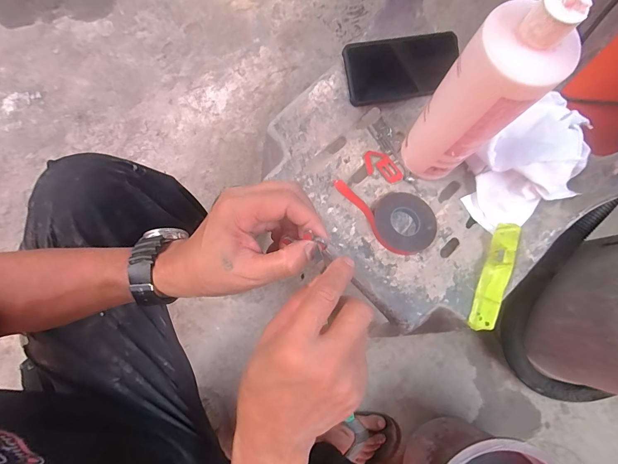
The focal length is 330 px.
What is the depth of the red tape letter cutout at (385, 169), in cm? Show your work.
Edge pixels: (363, 159), (402, 174)
Physical span across the view ~ 5.9 cm
Span in pixels = sqrt((402 - 363)**2 + (174 - 159)**2) = 42 px
Distance from the camera = focal length * physical span / span in pixels = 330 * 5.9 / 42 = 46.4 cm
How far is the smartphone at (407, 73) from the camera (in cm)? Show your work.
Edge pixels: (344, 70), (458, 56)
Physical span across the view ~ 16.5 cm
Span in pixels = sqrt((458 - 344)**2 + (70 - 56)**2) = 115 px
Distance from the camera = focal length * physical span / span in pixels = 330 * 16.5 / 115 = 47.3 cm
